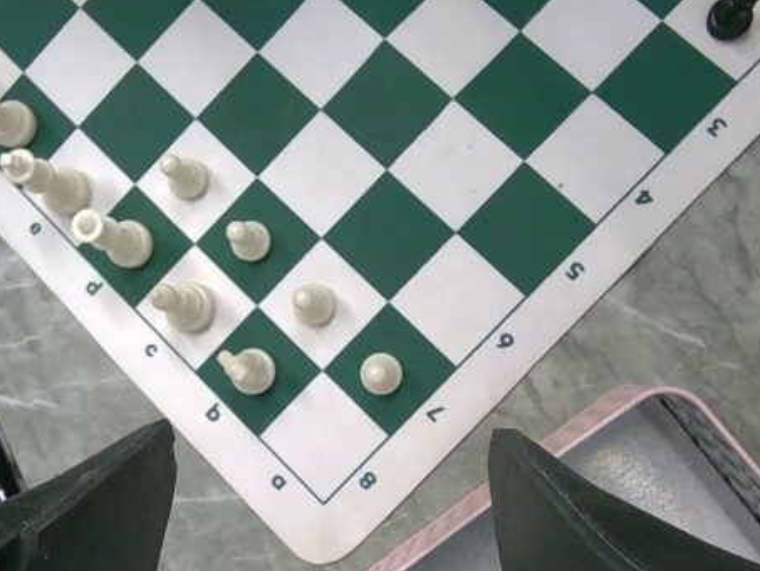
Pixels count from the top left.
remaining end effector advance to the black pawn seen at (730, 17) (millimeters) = 180
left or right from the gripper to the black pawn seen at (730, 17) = right
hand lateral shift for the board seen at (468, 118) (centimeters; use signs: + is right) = 4.9
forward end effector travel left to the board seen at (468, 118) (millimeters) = 170
